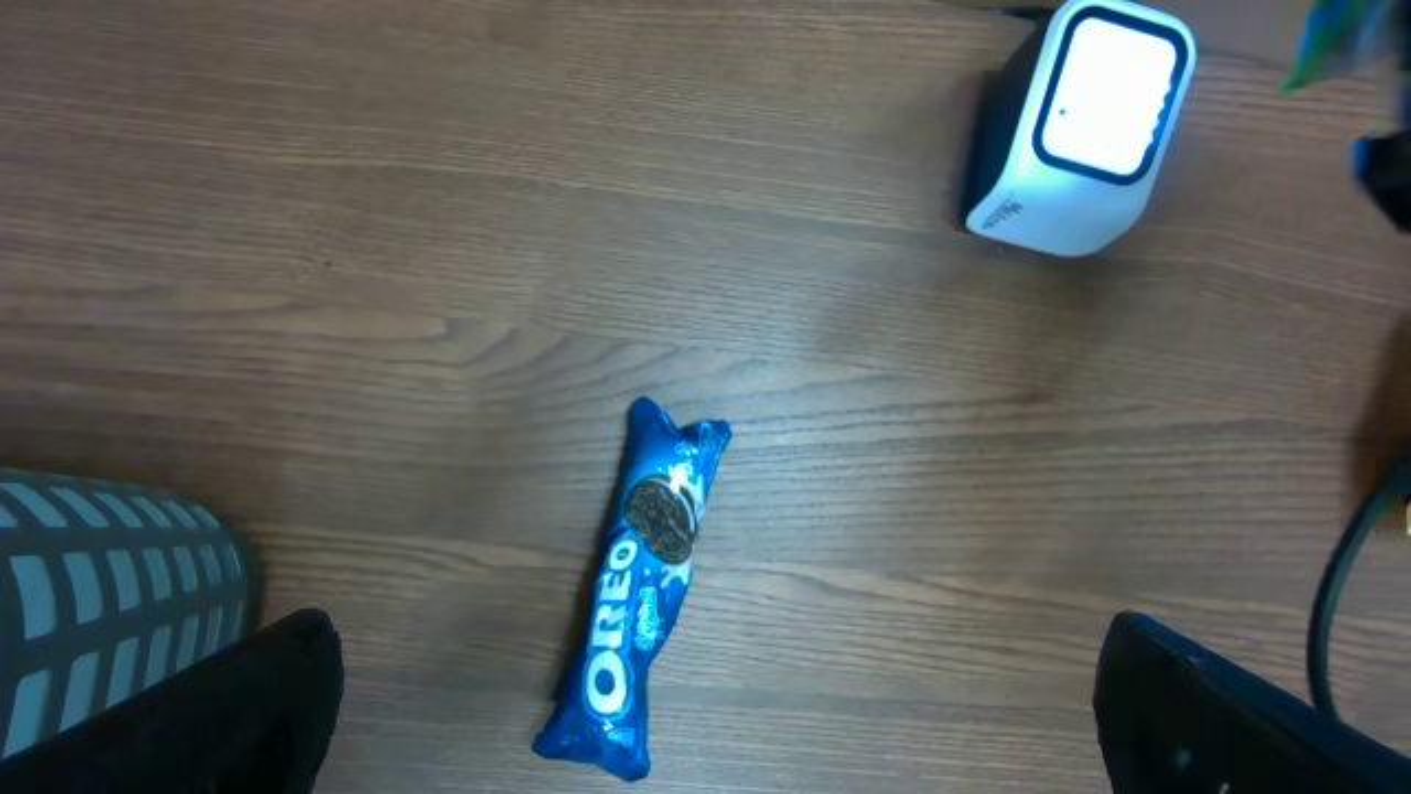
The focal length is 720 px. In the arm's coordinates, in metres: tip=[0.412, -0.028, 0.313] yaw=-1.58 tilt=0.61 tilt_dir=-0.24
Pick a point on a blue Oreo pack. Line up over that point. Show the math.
Blue Oreo pack: pixel (596, 731)
Spot straight below the gripper: (620, 533)
Gap right in the picture ~ -0.009 m
Gap up in the picture ~ -0.098 m
Picture right, in the arm's axes = (cos(yaw), sin(yaw)) = (cos(-1.58), sin(-1.58)) = (-0.009, -1.000)
Picture up, in the arm's axes = (-sin(yaw), cos(yaw)) = (1.000, -0.009)
Move = gap right * picture right + gap up * picture up = -0.009 * (-0.009, -1.000) + (-0.098) * (1.000, -0.009) = (-0.098, 0.010) m
Goal = tip + move = (0.412, -0.028) + (-0.098, 0.010) = (0.314, -0.018) m
Length of the move = sqrt((-0.098)**2 + 0.010**2) = 0.099 m
Lined up already (within 0.02 m)? 0.099 >= 0.02, so no
